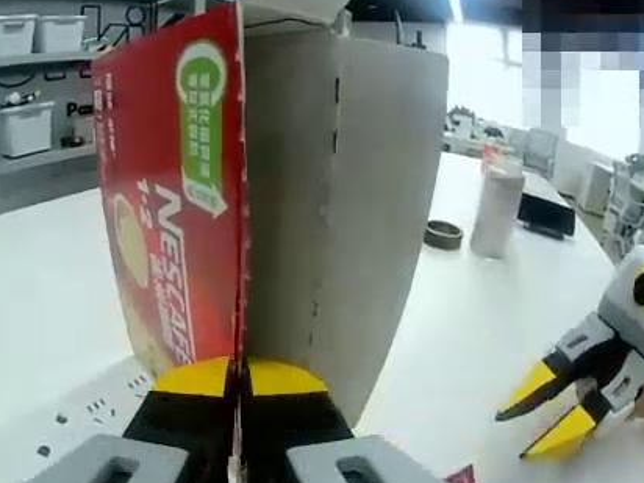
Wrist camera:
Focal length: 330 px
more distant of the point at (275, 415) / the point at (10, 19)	the point at (10, 19)
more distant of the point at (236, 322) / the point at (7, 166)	the point at (7, 166)
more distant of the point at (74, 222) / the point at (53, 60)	the point at (53, 60)
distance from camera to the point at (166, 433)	6.2 cm
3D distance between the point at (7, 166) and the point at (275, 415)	184.9 cm
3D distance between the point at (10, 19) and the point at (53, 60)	37.6 cm
